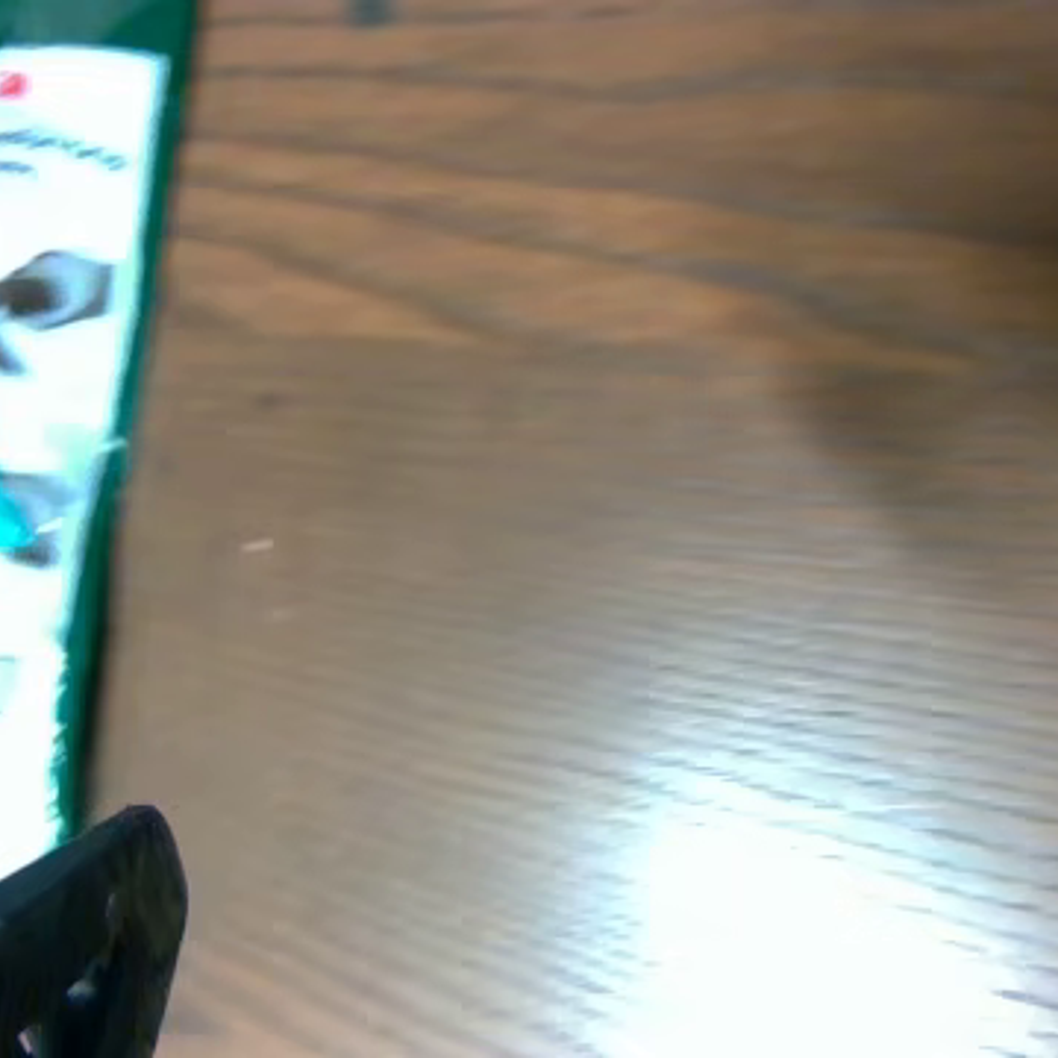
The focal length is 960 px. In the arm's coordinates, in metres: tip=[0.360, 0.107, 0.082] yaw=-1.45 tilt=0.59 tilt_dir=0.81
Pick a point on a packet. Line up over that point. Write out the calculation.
Packet: pixel (7, 160)
Spot straight below the gripper: (833, 715)
Gap right in the image: about -0.213 m
Gap up in the image: about 0.133 m
Image right, in the arm's axes = (cos(yaw), sin(yaw)) = (cos(-1.45), sin(-1.45)) = (0.121, -0.993)
Image up, in the arm's axes = (-sin(yaw), cos(yaw)) = (0.993, 0.121)
Move = gap right * image right + gap up * image up = -0.213 * (0.121, -0.993) + 0.133 * (0.993, 0.121) = (0.106, 0.228) m
Target = tip + move = (0.360, 0.107) + (0.106, 0.228) = (0.466, 0.335) m
Distance to move = sqrt(0.106^2 + 0.228^2) = 0.251 m
Lined up to begin with (within 0.02 m)? 0.251 >= 0.02, so no
